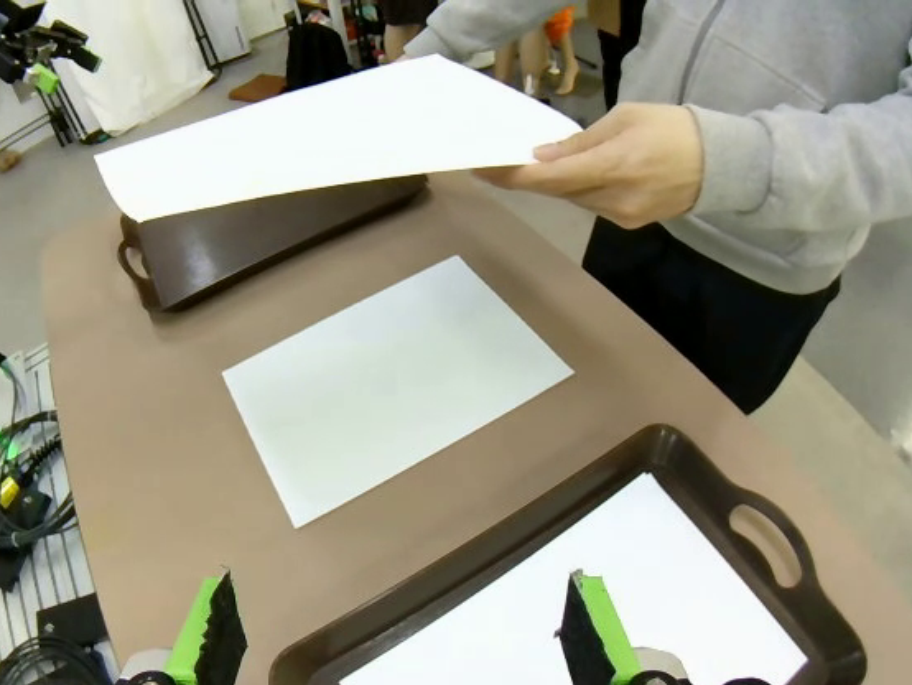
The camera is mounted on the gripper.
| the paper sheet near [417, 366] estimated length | 291 mm |
